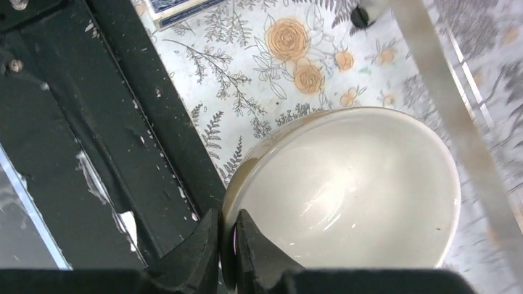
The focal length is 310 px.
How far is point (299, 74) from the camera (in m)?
0.292
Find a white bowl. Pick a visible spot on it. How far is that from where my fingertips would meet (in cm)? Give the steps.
Where the fingertips would meet: pixel (227, 216), depth ~ 14.9 cm
White bowl: pixel (344, 185), depth ~ 17.6 cm
Ahead = object depth - fingertip depth = 17.6 - 14.9 = 2.7 cm
Right of the fingertips ~ 6.6 cm
Down from the fingertips ~ -1.4 cm
Straight-line distance = sqrt(ahead**2 + right**2 + down**2) = sqrt(2.7**2 + 6.6**2 + (-1.4)**2) = 7.3 cm
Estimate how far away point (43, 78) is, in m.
0.271
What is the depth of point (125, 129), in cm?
27.9
